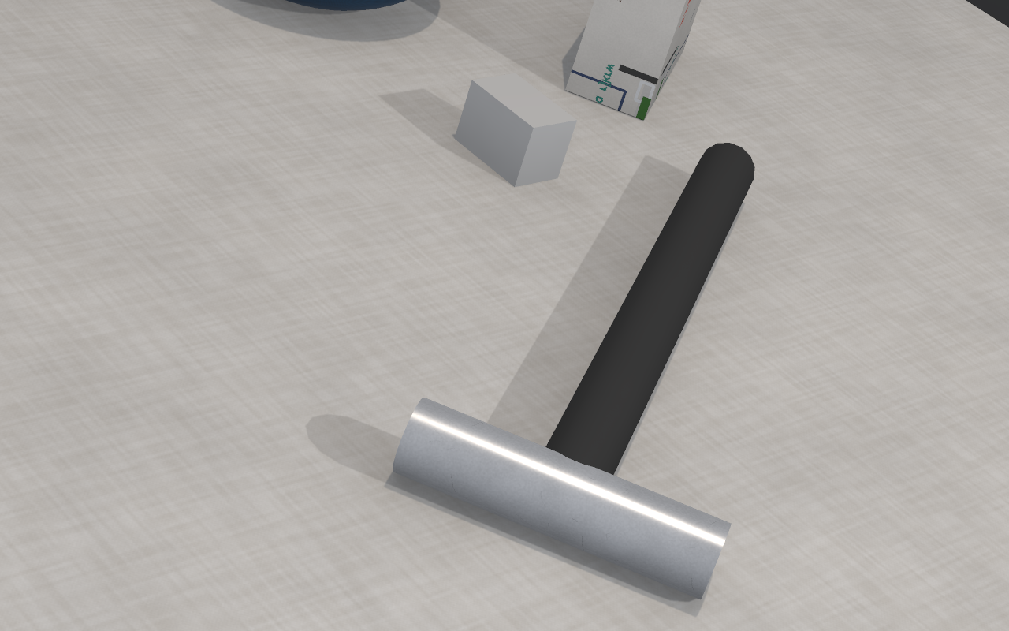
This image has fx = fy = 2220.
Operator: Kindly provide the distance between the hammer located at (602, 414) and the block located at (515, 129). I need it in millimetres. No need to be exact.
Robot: It comes to 203 millimeters.
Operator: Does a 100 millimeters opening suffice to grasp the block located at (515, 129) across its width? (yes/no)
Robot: yes
